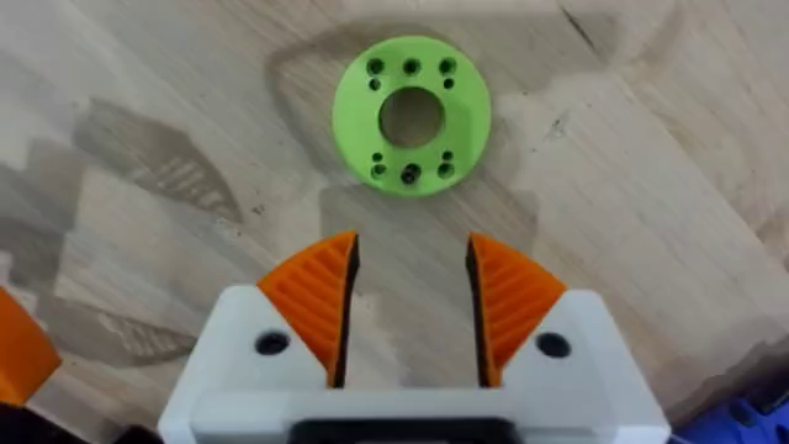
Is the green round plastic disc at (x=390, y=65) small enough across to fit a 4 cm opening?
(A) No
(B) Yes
(A)
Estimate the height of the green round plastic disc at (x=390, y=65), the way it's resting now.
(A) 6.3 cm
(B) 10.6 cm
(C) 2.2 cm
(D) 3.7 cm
(C)
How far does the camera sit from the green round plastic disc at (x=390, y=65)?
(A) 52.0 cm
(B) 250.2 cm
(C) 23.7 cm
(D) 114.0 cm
(C)
